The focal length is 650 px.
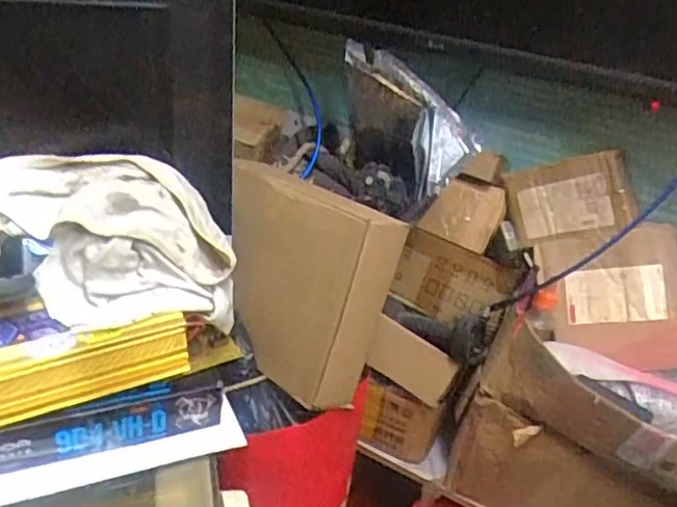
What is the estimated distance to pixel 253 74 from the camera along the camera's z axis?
1411 mm

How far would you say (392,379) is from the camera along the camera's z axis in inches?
43.49

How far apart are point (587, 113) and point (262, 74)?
2.244 ft

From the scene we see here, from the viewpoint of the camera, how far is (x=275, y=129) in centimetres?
133.7

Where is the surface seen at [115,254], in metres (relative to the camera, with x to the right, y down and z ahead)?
(-0.233, 0.001, 0.679)

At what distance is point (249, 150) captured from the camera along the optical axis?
3.982 feet

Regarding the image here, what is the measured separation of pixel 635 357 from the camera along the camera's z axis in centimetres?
92.4

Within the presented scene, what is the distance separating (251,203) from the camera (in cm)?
100.1

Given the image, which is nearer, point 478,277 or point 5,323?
point 5,323

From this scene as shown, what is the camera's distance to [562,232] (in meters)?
1.031

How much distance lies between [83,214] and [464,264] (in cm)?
64.3

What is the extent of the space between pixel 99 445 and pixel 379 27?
0.779 m

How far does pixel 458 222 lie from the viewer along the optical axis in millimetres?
1096

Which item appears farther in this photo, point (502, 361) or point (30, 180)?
point (502, 361)

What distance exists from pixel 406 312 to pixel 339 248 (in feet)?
0.945

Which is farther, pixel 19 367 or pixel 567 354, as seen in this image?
pixel 567 354

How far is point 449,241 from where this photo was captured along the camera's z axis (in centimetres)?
110.2

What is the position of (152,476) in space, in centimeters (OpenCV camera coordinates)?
(-19.8, 23.8, 69.3)

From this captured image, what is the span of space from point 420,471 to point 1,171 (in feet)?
2.763

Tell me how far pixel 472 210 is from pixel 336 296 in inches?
11.86

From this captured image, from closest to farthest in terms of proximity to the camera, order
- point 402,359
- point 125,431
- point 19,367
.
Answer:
point 19,367, point 125,431, point 402,359

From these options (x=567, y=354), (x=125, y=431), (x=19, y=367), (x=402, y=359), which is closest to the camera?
(x=19, y=367)

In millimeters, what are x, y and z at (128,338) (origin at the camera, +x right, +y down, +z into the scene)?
(-213, 86, 659)
